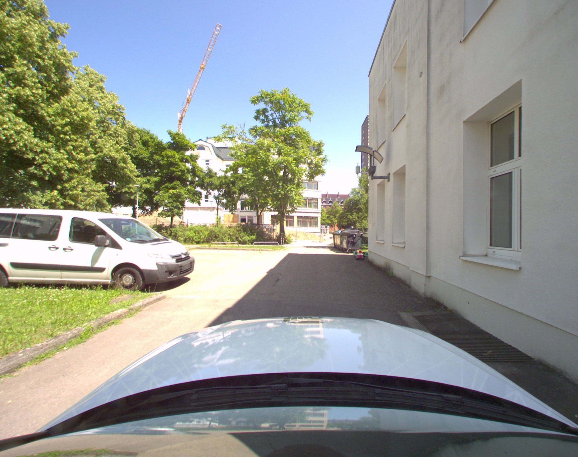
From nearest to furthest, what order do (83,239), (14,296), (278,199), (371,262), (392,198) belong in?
(14,296) < (83,239) < (392,198) < (371,262) < (278,199)

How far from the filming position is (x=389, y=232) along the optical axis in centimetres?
794

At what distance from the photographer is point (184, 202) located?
21.7 meters

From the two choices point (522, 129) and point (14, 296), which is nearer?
point (522, 129)

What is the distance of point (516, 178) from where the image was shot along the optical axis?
112 inches

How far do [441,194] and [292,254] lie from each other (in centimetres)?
980

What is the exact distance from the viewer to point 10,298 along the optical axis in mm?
4594

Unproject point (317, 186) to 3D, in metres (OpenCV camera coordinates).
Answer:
(6.70, -9.50, 55.41)

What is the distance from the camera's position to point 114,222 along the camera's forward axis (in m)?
7.29

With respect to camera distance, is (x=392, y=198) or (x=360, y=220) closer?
(x=392, y=198)

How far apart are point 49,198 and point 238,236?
12401 millimetres

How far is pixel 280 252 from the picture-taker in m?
15.0

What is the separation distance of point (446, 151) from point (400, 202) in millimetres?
3365

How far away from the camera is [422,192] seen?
5.25 m

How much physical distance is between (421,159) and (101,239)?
24.2ft

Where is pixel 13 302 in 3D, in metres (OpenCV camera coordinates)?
(-4.68, 1.24, 4.38)

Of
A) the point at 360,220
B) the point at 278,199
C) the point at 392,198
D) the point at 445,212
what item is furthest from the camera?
the point at 360,220

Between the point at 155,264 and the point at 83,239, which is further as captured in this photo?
the point at 83,239

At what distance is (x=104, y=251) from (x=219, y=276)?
2960mm

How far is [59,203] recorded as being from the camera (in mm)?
11979

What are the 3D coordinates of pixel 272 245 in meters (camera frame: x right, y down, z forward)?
(-1.20, 1.31, 18.86)

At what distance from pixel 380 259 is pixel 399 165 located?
146 inches

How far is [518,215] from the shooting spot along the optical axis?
2.81 m
